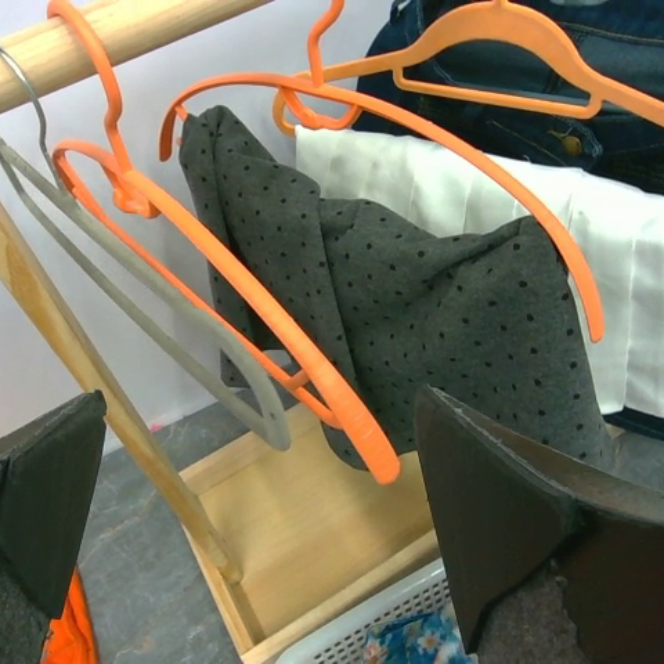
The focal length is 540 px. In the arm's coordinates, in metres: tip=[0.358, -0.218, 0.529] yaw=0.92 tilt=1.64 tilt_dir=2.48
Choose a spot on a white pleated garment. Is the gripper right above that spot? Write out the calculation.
White pleated garment: at (645, 277)
Where the gripper would land: below the picture
Error right in the picture ≈ 0.246 m
Error up in the picture ≈ 0.207 m
Picture right, in the arm's axes = (cos(yaw), sin(yaw)) = (cos(0.92), sin(0.92)) = (0.606, 0.796)
Picture up, in the arm's axes = (-sin(yaw), cos(yaw)) = (-0.796, 0.606)
Move = error right * picture right + error up * picture up = 0.246 * (0.606, 0.796) + 0.207 * (-0.796, 0.606) = (-0.016, 0.321) m
Goal = tip + move = (0.358, -0.218) + (-0.016, 0.321) = (0.342, 0.103) m
Distance to move = sqrt((-0.016)^2 + 0.321^2) = 0.321 m
Lined up (within 0.02 m)? 0.321 >= 0.02, so no
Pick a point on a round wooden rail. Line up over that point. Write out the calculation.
Round wooden rail: at (151, 33)
Where the gripper would land: below the picture
Error right in the picture ≈ -0.045 m
Error up in the picture ≈ 0.189 m
Picture right, in the arm's axes = (cos(yaw), sin(yaw)) = (cos(0.92), sin(0.92)) = (0.606, 0.796)
Picture up, in the arm's axes = (-sin(yaw), cos(yaw)) = (-0.796, 0.606)
Move = error right * picture right + error up * picture up = -0.045 * (0.606, 0.796) + 0.189 * (-0.796, 0.606) = (-0.178, 0.079) m
Goal = tip + move = (0.358, -0.218) + (-0.178, 0.079) = (0.180, -0.139) m
Distance to move = sqrt((-0.178)^2 + 0.079^2) = 0.195 m
Lined up before the move (within 0.02 m)? 0.195 >= 0.02, so no
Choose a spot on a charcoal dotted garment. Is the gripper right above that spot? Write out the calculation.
Charcoal dotted garment: at (423, 305)
Where the gripper would land: below the picture
Error right in the picture ≈ 0.081 m
Error up in the picture ≈ 0.177 m
Picture right, in the arm's axes = (cos(yaw), sin(yaw)) = (cos(0.92), sin(0.92)) = (0.606, 0.796)
Picture up, in the arm's axes = (-sin(yaw), cos(yaw)) = (-0.796, 0.606)
Move = error right * picture right + error up * picture up = 0.081 * (0.606, 0.796) + 0.177 * (-0.796, 0.606) = (-0.092, 0.172) m
Goal = tip + move = (0.358, -0.218) + (-0.092, 0.172) = (0.266, -0.046) m
Distance to move = sqrt((-0.092)^2 + 0.172^2) = 0.195 m
Lined up (within 0.02 m)? 0.195 >= 0.02, so no
